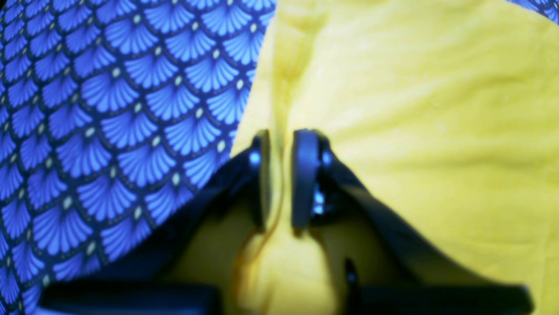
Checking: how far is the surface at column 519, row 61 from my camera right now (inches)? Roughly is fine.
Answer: 4 inches
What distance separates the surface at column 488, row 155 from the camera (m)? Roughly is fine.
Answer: 0.10 meters
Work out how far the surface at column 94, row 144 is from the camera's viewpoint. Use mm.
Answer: 132 millimeters
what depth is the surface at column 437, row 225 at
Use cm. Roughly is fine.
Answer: 10 centimeters
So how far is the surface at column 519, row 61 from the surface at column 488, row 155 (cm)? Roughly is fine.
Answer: 5 centimeters
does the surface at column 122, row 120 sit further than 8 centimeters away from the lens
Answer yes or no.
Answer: Yes
